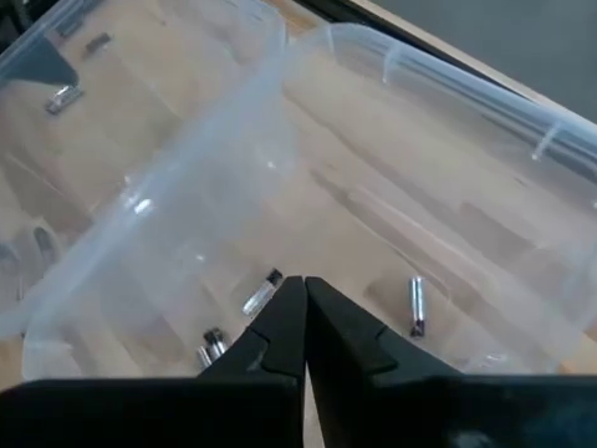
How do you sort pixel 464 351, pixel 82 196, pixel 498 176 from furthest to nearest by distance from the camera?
1. pixel 82 196
2. pixel 498 176
3. pixel 464 351

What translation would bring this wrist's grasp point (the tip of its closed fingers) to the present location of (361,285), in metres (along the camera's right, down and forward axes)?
(0.047, 0.030, 0.216)

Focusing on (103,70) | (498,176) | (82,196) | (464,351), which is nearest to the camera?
(464,351)

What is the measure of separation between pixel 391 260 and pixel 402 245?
0.050ft

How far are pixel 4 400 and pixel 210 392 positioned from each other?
1.8 centimetres

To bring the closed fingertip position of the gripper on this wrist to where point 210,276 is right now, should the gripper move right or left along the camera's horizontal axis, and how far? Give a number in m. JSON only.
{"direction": "left", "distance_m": 0.080}

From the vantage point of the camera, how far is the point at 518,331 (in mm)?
295

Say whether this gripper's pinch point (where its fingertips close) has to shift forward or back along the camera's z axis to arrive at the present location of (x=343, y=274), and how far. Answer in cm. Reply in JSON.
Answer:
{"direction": "forward", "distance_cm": 22.2}

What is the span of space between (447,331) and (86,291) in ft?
1.034

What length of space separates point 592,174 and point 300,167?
0.751ft

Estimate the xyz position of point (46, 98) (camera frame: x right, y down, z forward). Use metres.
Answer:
(-0.313, -0.155, 0.478)

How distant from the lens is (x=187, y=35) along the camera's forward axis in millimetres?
470

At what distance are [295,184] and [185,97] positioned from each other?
0.557 feet

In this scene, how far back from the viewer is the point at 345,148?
1.228 feet

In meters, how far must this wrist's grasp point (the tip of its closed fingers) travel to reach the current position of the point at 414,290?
0.227

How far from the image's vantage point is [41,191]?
1.391ft

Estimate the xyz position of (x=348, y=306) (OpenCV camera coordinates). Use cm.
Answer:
(1.0, 1.7, 8.6)

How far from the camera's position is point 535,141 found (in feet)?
1.120

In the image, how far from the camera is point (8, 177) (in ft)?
1.449

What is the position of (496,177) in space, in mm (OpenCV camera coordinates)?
(159, -38, 338)

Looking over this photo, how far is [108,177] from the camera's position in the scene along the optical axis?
1.358 feet

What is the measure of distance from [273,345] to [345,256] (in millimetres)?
273

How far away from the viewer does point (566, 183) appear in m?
0.326

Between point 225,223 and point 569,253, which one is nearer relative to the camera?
point 569,253

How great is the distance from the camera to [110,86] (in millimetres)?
463

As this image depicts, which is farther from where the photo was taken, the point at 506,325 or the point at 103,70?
the point at 103,70

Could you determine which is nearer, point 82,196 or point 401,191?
point 401,191
